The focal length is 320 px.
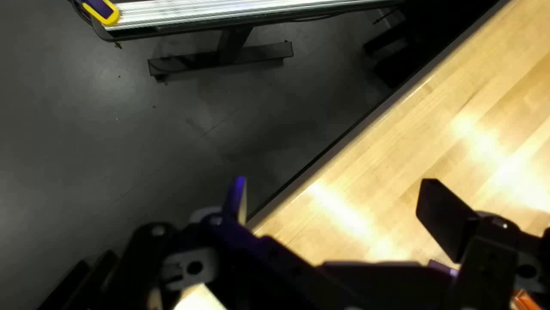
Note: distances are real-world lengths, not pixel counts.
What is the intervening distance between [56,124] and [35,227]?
391mm

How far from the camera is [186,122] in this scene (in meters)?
1.316

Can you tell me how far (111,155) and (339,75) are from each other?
3.466 feet

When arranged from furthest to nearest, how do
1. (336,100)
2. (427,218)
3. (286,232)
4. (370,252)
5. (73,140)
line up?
(336,100) → (73,140) → (370,252) → (286,232) → (427,218)

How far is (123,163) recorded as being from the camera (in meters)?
1.254

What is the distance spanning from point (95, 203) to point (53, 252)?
231 mm

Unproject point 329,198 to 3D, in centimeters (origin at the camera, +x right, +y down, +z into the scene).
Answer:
(6.9, 5.5, 39.8)

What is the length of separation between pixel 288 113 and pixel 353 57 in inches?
16.90

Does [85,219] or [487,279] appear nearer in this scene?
[487,279]

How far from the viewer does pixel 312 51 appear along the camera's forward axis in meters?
1.464

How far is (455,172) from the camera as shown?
17.61 inches

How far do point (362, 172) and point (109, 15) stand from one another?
0.387 m

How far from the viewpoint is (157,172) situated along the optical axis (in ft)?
4.238

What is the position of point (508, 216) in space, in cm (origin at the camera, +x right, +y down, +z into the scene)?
(35.1, 9.3, 47.5)

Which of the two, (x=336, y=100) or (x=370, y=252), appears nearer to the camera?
(x=370, y=252)

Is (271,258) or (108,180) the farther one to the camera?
(108,180)

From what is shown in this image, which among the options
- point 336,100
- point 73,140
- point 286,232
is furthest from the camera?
point 336,100

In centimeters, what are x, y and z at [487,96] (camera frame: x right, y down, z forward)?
(31.2, -8.6, 46.3)

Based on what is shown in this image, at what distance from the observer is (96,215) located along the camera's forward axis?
1.235 m

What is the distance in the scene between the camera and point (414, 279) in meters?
0.089

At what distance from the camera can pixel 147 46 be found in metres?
1.258

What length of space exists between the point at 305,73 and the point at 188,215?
0.819 metres

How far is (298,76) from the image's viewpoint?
1450 mm
